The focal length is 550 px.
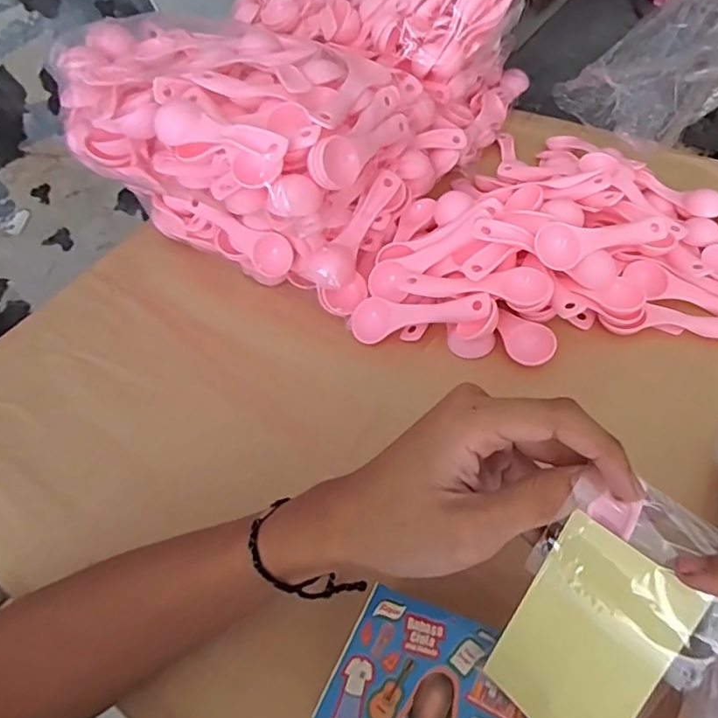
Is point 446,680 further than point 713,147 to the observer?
No

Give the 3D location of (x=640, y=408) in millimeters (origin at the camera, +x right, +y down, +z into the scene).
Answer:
(196, 34, 362)

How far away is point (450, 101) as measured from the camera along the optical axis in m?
0.499

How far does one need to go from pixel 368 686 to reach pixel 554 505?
0.133 meters

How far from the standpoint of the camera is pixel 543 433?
219 mm

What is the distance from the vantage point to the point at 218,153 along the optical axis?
1.315 feet

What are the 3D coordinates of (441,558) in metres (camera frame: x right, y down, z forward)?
(0.035, 0.076, 0.228)

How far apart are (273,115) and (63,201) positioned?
0.786 metres

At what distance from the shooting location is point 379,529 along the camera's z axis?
243 mm

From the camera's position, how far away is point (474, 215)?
0.414m

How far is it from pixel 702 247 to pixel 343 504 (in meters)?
0.369

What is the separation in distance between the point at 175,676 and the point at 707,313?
1.356 ft

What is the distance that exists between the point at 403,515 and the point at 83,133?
42.0cm

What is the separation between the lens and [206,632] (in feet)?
1.064

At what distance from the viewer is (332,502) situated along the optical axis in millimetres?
265

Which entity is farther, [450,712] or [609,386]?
[609,386]

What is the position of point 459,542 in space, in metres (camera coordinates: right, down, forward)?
(0.042, 0.070, 0.225)

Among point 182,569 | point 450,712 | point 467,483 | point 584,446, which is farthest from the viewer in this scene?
point 182,569

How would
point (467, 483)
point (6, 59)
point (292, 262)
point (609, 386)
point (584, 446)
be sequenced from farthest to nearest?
point (6, 59) > point (292, 262) > point (609, 386) > point (467, 483) > point (584, 446)

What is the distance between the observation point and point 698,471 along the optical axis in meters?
0.334

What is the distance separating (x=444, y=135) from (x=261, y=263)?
8.05 inches

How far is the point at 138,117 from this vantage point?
16.22 inches

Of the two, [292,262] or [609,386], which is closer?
[609,386]
